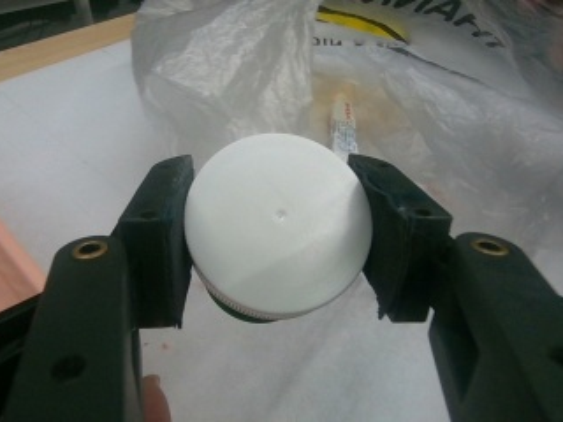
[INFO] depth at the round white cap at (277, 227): 9.4 cm
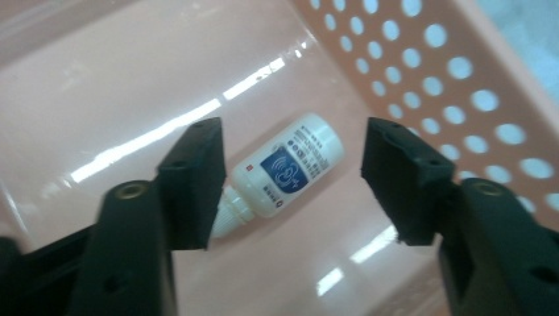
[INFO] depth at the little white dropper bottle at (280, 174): 14.3 cm
